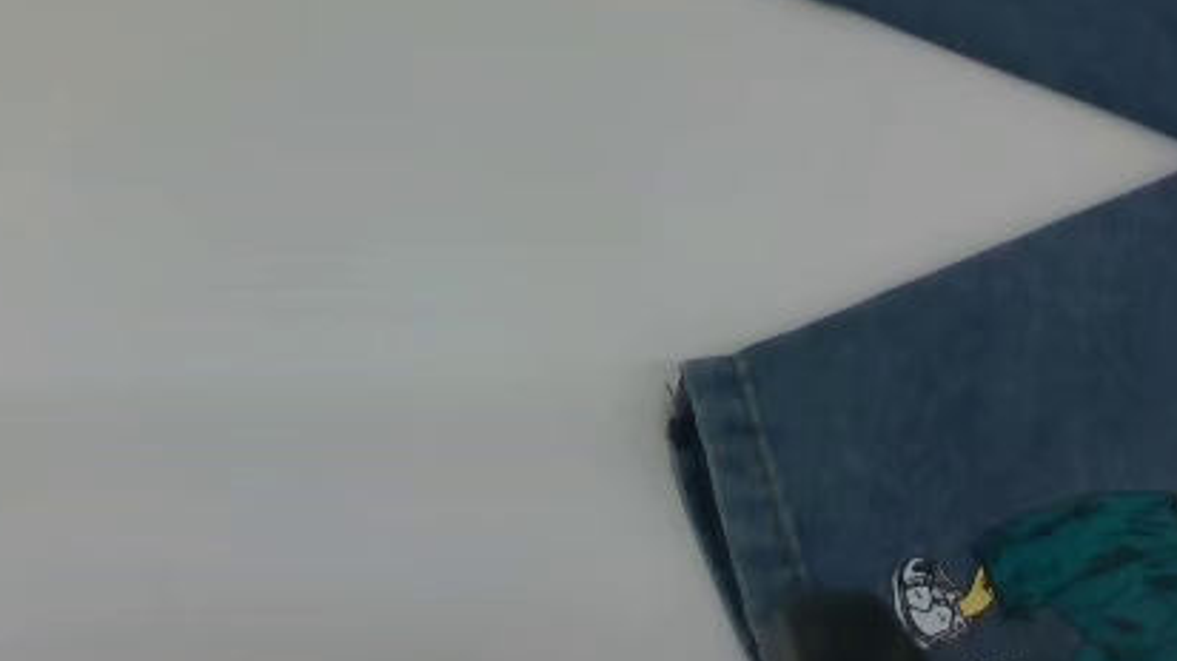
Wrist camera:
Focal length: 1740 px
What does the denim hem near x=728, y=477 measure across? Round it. About 1 in, judging by the image.
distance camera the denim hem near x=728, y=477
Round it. Looks like 18 in.
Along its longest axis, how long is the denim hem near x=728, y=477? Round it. Around 3 in, longest side.
